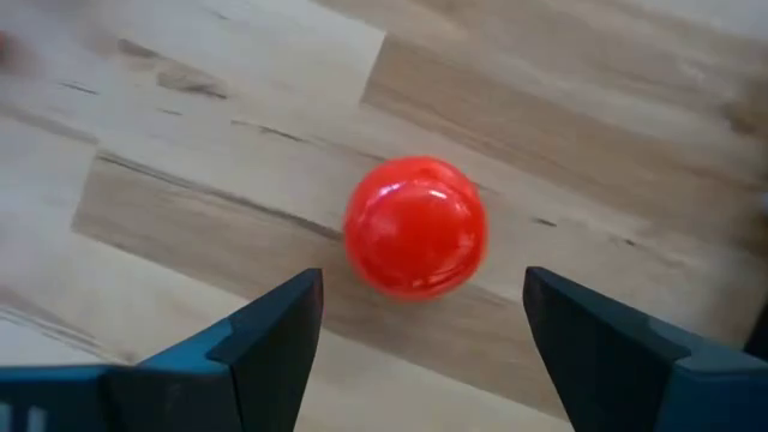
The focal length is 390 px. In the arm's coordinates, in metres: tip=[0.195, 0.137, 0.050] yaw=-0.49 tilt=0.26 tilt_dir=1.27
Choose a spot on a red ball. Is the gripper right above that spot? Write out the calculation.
Red ball: at (414, 221)
Going straight down, the gripper lands at: (424, 260)
Error right in the image ≈ -0.004 m
Error up in the image ≈ 0.014 m
Image right, in the arm's axes = (cos(yaw), sin(yaw)) = (cos(-0.49), sin(-0.49)) = (0.882, -0.471)
Image up, in the arm's axes = (-sin(yaw), cos(yaw)) = (0.471, 0.882)
Move = error right * image right + error up * image up = -0.004 * (0.882, -0.471) + 0.014 * (0.471, 0.882) = (0.003, 0.014) m
Target = tip + move = (0.195, 0.137) + (0.003, 0.014) = (0.198, 0.151) m
Distance to move = sqrt(0.003^2 + 0.014^2) = 0.014 m
Lined up (within 0.02 m)? 0.014 < 0.02, so yes
